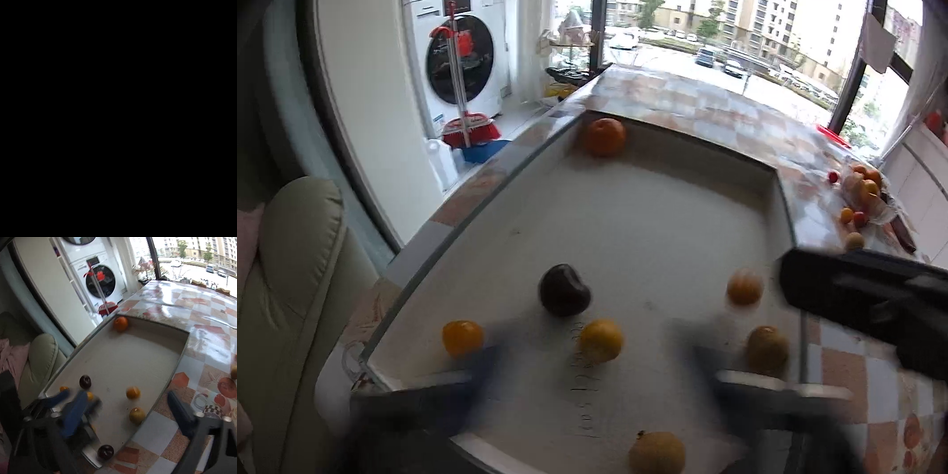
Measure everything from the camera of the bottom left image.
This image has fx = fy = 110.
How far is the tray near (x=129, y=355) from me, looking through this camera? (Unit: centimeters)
The camera is 24.1 centimeters from the tray near (x=129, y=355).

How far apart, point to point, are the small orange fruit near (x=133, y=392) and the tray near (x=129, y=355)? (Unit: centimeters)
I'd say 9.5 centimeters.

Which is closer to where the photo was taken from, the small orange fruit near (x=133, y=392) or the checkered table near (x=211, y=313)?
The small orange fruit is nearer.

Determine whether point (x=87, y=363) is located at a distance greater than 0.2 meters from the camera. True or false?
true

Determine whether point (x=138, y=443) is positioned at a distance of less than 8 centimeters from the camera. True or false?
false

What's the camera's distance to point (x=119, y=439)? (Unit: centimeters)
Somewhere near 14.3 centimeters.

